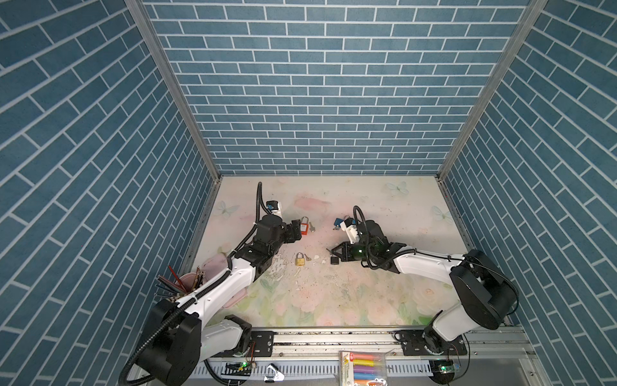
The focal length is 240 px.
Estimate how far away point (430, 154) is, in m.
1.180
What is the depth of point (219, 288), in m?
0.495
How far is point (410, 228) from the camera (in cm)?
103.8
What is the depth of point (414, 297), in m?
0.853
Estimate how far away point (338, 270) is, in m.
0.910
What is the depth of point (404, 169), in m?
1.259
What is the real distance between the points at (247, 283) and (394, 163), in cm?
93.5
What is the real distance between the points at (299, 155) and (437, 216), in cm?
71.4
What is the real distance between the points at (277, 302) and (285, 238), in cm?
25.8
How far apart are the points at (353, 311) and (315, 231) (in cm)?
34.8
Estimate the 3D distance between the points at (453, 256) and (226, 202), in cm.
95.5
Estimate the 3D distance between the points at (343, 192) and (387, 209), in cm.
22.6
